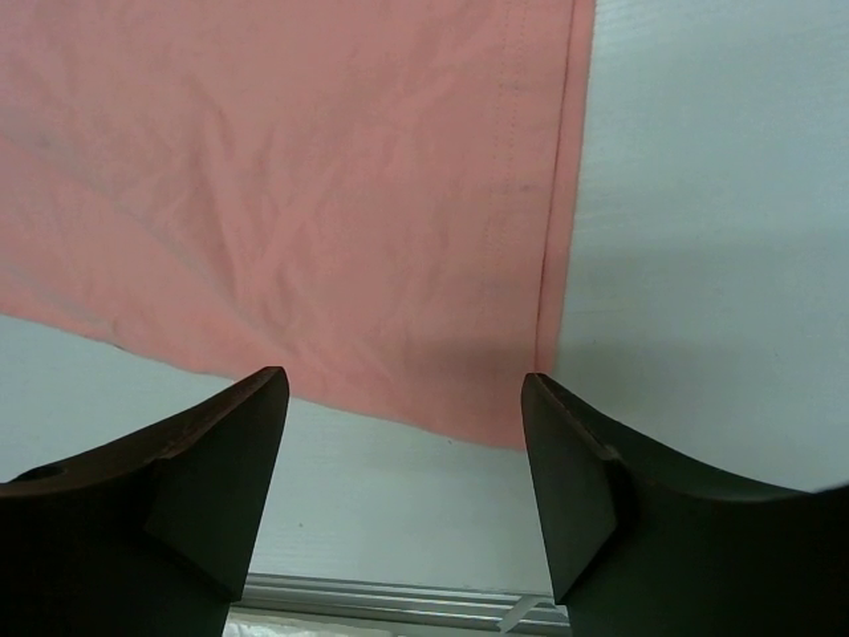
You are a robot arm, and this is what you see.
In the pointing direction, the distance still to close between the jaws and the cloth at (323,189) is 116 mm.
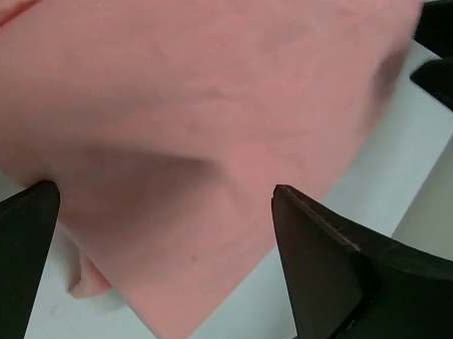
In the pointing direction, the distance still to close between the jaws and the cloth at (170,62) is 31 mm.
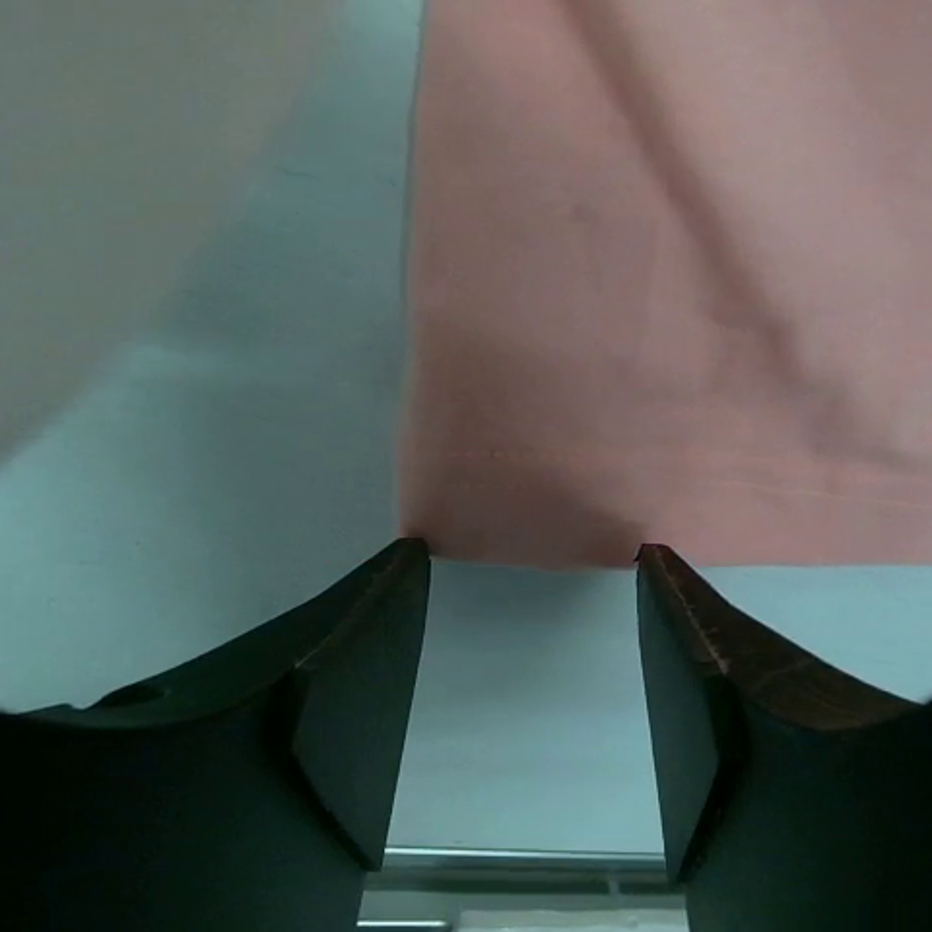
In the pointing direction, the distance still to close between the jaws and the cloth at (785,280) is 27 mm.
